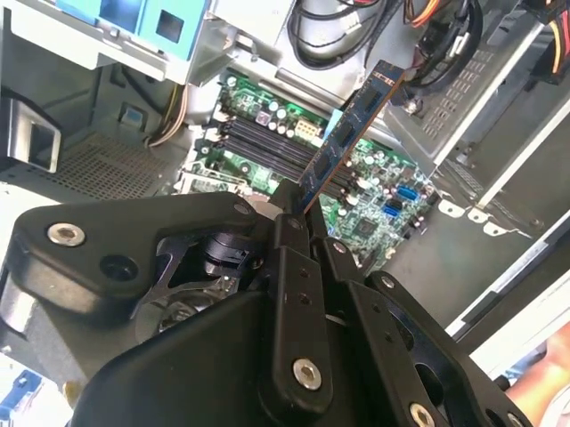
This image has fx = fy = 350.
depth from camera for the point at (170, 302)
Estimated at 0.354 m.

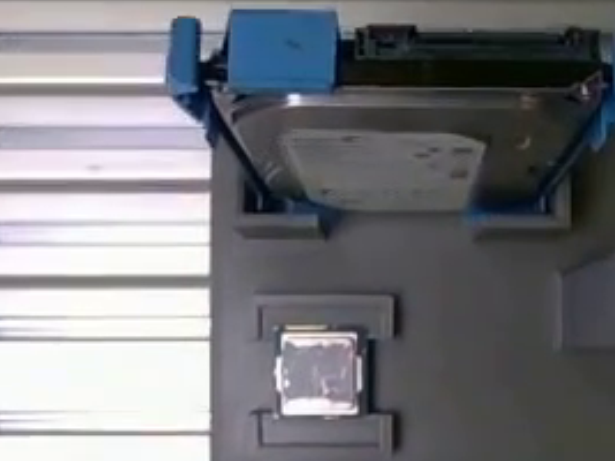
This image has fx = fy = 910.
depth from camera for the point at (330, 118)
Estimated at 0.244 m.

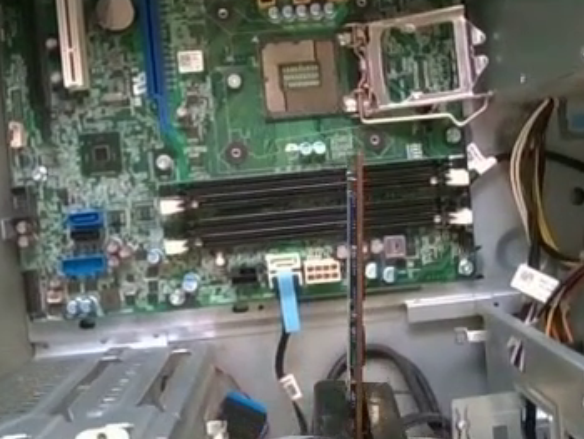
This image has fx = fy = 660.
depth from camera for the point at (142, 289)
Estimated at 0.359 m.

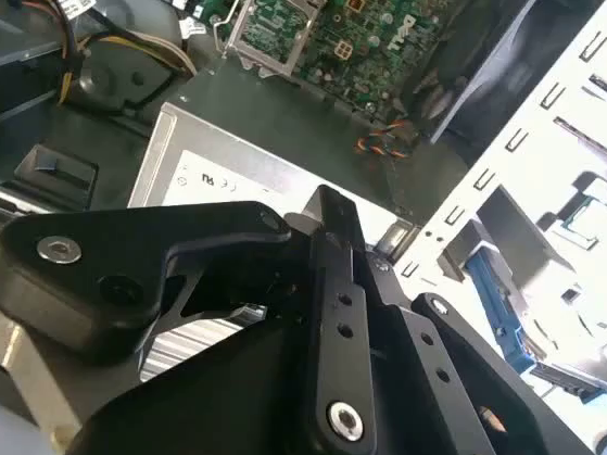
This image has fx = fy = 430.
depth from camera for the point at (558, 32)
Estimated at 0.174 m.

